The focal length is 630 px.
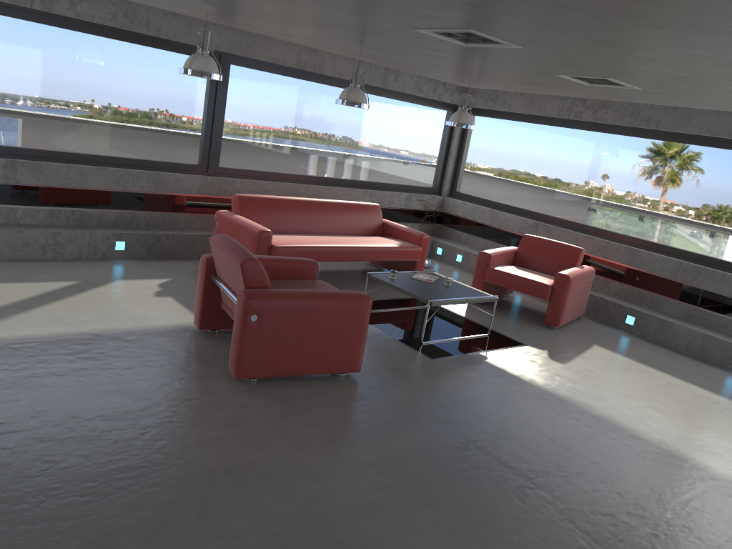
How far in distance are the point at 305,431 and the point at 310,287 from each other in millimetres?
1617

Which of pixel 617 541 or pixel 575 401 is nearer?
pixel 617 541

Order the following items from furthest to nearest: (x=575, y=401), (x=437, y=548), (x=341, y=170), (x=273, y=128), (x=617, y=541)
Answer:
(x=341, y=170), (x=273, y=128), (x=575, y=401), (x=617, y=541), (x=437, y=548)

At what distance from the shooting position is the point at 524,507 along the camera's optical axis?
3569mm

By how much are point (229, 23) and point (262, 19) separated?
2.97 ft

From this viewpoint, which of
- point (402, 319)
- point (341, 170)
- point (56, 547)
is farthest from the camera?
point (341, 170)

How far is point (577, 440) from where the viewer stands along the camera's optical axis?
454cm

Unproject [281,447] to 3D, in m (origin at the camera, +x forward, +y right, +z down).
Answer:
(3.75, -0.50, 1.03)

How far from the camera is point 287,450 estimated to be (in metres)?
3.74

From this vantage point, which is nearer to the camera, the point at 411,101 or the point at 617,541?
the point at 617,541

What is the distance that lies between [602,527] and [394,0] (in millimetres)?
3208

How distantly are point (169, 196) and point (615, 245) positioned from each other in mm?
5711

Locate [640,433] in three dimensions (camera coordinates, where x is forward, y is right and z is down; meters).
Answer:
(4.86, 2.11, 1.22)

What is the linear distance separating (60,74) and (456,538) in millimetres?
6101

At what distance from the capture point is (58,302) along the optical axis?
5.46 m

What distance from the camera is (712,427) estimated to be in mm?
5236

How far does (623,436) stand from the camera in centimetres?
475

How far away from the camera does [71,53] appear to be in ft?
21.9

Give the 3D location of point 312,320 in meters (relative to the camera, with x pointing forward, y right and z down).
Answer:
(4.61, -0.39, 0.34)

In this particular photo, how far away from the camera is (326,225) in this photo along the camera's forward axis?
812 cm

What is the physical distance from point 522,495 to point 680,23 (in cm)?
264

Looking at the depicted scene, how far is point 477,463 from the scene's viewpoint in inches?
156

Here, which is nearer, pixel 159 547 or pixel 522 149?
pixel 159 547
